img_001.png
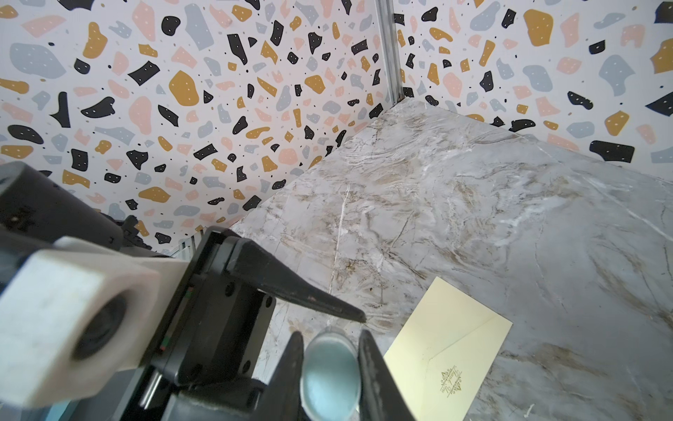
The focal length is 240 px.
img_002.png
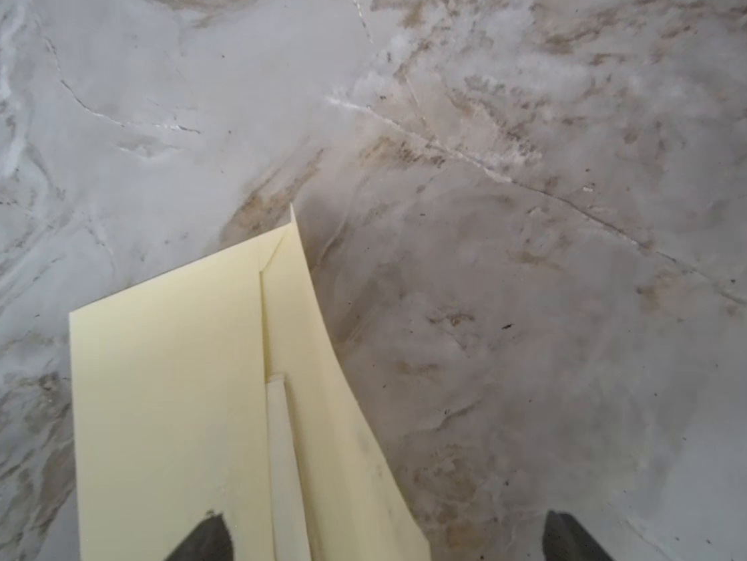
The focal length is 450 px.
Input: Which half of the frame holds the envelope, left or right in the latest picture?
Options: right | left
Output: left
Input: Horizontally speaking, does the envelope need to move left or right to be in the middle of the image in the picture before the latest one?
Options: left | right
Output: left
